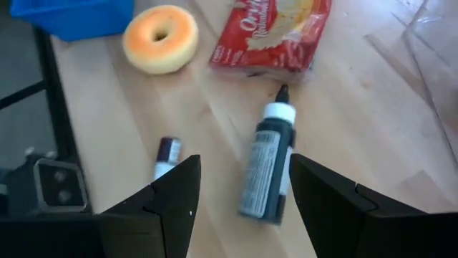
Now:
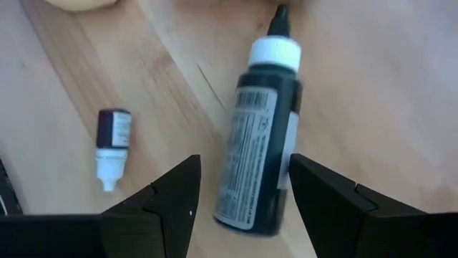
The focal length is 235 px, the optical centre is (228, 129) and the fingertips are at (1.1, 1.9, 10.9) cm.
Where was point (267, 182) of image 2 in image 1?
[273, 187]
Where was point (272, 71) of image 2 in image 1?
[278, 122]
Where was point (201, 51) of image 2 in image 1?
[231, 107]
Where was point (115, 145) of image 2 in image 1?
[170, 159]
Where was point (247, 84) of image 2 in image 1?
[262, 129]
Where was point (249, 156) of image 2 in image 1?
[262, 170]
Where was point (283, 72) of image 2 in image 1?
[284, 123]
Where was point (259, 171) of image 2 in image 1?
[268, 179]
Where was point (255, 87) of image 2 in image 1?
[267, 131]
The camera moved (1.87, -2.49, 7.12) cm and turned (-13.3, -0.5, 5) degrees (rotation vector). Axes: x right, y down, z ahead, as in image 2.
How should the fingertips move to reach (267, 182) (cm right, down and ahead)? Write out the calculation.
Same point in image 1: (273, 187)
Lens distortion: small
Without the rotation = (273, 187) rotated by (13.3, 0.5, -5) degrees = (276, 127)
Parallax in y = 127 - 182 = -55 px
Pixels from centre = 127 - 129 = -2 px
Depth = (focal length × move down - pixels from centre × move ahead) / parallax = (235 × (-2.49) - (-2) × 7.12) / (-55) = (-585.15 - (-14.24)) / (-55) = -570.91 / (-55) = 10.4 cm
Right of the camera = (x - centre x) × depth / focal length = (267 - 228) × 10.4 / 235 = 1.7 cm
Down from the camera = (y - centre y) × depth / focal length = (182 - 129) × 10.4 / 235 = 2.3 cm
Offset = (right, down, depth) - fingertips = (1.7, 2.3, 10.4) - (1.1, 1.9, 10.9) = (0.6, 0.4, -0.5) cm
Would the fingertips close on that exact spot? yes
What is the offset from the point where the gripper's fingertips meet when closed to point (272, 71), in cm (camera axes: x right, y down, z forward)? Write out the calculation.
Same point in image 1: (278, 122)
Lens distortion: small, but the parallax is too slight for a reliable depth
Depth by eye ≈ 11.4 cm
Right of the camera = (x - centre x) × depth / focal length = (272 - 228) × 11.4 / 235 = 2.1 cm
Down from the camera = (y - centre y) × depth / focal length = (71 - 129) × 11.4 / 235 = -2.8 cm
Offset = (right, down, depth) - fingertips = (2.1, -2.8, 11.4) - (1.1, 1.9, 10.9) = (1.0, -4.7, 0.5) cm
Would the fingertips close on that exact spot? no
